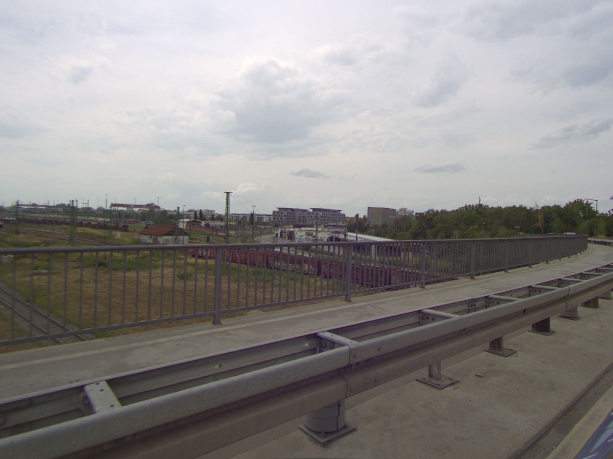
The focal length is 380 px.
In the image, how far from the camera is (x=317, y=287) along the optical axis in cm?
5493

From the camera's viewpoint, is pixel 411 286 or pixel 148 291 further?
pixel 148 291

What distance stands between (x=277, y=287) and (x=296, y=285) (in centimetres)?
294

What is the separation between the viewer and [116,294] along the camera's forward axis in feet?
154

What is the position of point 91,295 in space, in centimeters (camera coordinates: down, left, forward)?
(744, 2523, 4572)

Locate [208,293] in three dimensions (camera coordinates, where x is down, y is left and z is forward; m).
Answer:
(7.78, 12.25, 48.44)

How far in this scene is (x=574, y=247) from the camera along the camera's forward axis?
703 inches

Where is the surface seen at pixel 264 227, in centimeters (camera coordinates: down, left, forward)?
(-32, 823, 7621)

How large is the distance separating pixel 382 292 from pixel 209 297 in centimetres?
2221

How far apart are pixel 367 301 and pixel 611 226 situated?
62888mm

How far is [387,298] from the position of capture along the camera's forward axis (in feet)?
159

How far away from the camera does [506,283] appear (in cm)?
877

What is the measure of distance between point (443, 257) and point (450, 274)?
0.58 m

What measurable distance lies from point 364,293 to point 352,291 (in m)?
1.78

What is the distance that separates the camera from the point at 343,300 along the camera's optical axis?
46.5m

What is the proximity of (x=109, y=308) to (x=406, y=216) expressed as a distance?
48.0 m

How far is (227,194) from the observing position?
69.1 metres

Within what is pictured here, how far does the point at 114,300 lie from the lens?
142ft

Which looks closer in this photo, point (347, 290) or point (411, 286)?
point (411, 286)

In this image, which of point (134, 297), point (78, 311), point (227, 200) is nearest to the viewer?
point (78, 311)

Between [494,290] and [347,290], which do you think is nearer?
[494,290]

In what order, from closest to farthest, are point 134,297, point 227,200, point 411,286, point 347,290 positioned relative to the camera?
point 411,286, point 134,297, point 347,290, point 227,200

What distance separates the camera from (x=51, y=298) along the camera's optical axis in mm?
44228
